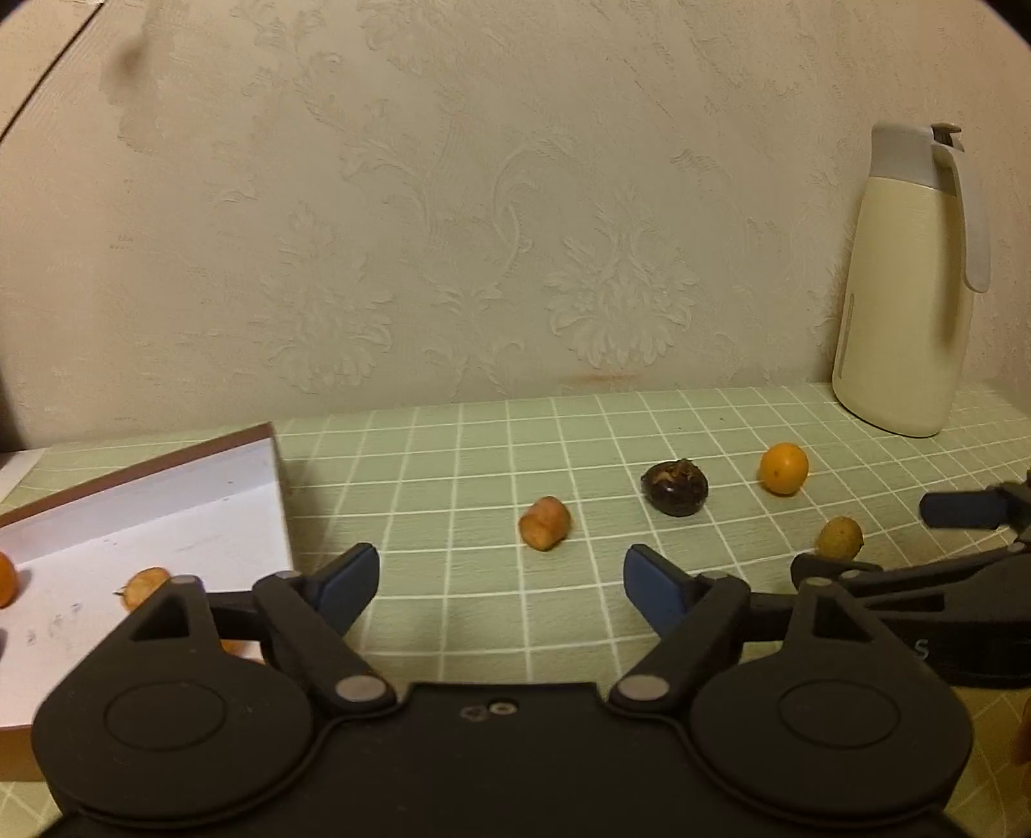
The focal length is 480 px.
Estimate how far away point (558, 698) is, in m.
0.06
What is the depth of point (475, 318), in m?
0.40
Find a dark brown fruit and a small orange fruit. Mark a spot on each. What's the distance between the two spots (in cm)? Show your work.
Dark brown fruit: at (674, 487), depth ≈ 26.0 cm
Small orange fruit: at (785, 463), depth ≈ 26.1 cm
Gap in the image plane ≈ 7.8 cm
Depth gap = 26.1 - 26.0 = 0.1 cm
Total distance = √(gap in the image plane² + depth gap²) = √(7.8² + 0.1²) = 7.8 cm
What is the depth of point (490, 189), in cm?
34.9
